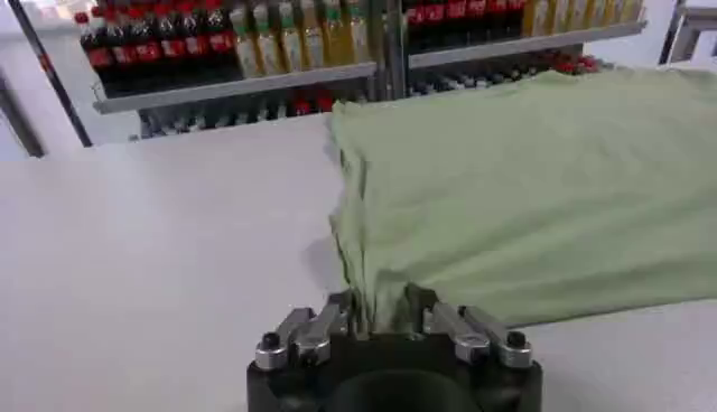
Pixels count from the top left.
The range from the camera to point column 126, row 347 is 8.2 inches.
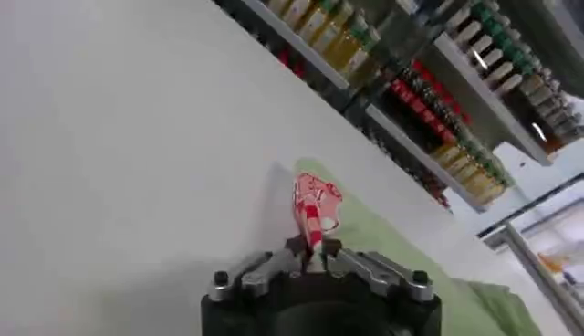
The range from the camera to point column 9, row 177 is 4.9 inches.
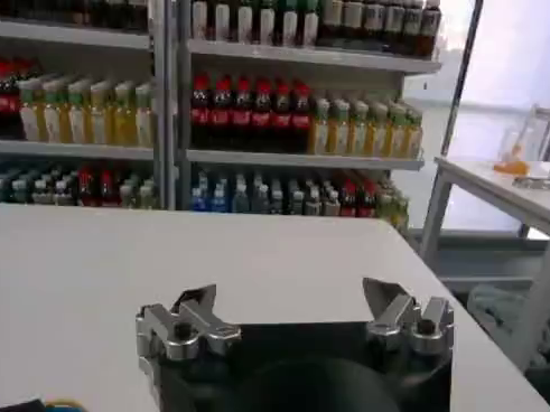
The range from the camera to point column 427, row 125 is 73.5 inches.
